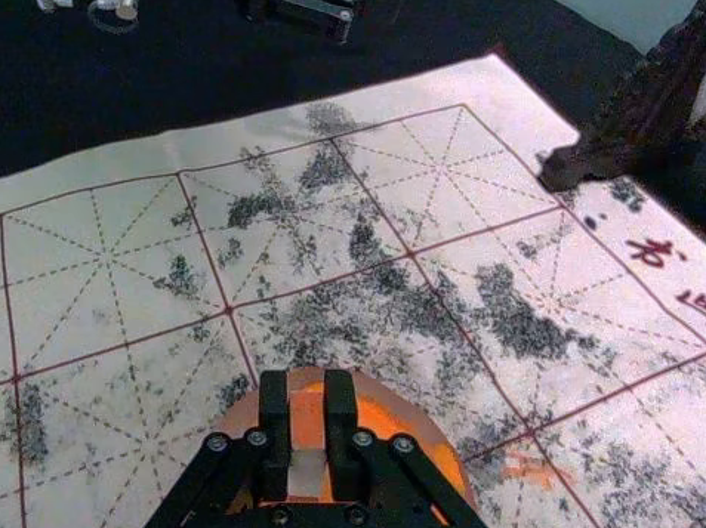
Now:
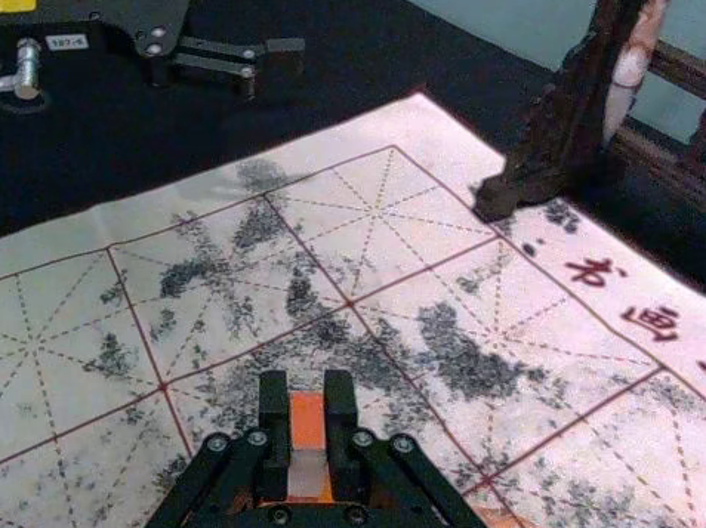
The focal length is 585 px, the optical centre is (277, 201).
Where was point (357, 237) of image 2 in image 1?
[421, 191]
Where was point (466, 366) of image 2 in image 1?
[519, 326]
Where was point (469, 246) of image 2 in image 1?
[532, 212]
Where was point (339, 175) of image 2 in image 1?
[407, 128]
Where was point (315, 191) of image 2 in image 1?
[383, 141]
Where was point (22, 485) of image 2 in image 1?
[97, 383]
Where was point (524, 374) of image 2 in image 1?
[575, 341]
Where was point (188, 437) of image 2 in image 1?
[251, 359]
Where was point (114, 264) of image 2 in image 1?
[184, 189]
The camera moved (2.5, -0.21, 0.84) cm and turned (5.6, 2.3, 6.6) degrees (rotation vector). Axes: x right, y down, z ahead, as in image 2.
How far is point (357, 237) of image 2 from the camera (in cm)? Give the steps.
Same point in image 1: (421, 191)
Lens distortion: small
Corrected for the turn = (421, 191) rotated by (-5.6, -2.3, -6.6) degrees = (398, 233)
Shift in x = 398 - 357 = 41 px
Pixels from centre = 398 - 277 = 121 px
Depth = (focal length × move right - pixels from centre × move ahead) / shift = (585 × 2.5 - 121 × 0.84) / 41 = (1462.5 - 101.64) / 41 = 1360.86 / 41 = 33.2 cm
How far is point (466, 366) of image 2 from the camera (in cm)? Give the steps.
Same point in image 1: (519, 326)
Lens distortion: small
Corrected for the turn = (519, 326) rotated by (-5.6, -2.3, -6.6) degrees = (513, 357)
Shift in x = 513 - 466 = 47 px
Pixels from centre = 513 - 277 = 236 px
Depth = (focal length × move right - pixels from centre × move ahead) / shift = (585 × 2.5 - 236 × 0.84) / 47 = (1462.5 - 198.24) / 47 = 1264.26 / 47 = 26.9 cm
